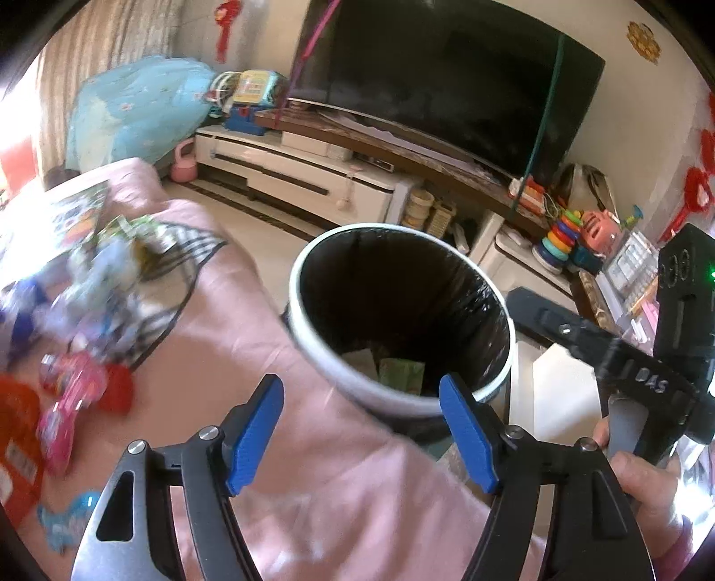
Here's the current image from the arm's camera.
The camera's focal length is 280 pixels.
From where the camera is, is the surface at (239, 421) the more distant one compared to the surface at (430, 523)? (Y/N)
N
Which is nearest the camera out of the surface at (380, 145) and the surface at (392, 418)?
the surface at (392, 418)
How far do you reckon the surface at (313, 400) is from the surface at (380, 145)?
93.2cm
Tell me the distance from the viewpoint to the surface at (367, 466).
14.2cm
